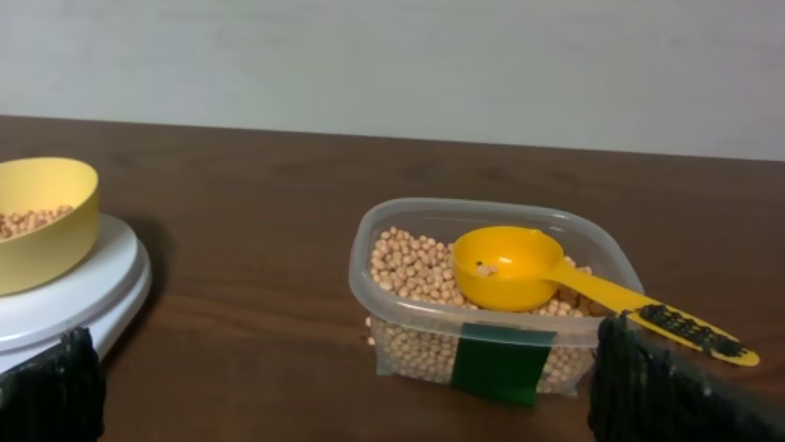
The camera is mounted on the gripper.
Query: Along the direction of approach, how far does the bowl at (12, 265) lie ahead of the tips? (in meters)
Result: 0.167
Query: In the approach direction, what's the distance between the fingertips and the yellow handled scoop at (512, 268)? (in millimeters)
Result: 194
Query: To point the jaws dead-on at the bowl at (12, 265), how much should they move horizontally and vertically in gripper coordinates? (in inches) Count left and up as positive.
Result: 7.4, -3.1
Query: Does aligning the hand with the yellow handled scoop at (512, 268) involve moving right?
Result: Yes.
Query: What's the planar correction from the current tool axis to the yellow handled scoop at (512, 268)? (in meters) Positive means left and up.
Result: -0.109, -0.095
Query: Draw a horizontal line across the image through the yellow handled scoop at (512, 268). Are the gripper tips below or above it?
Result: Below.
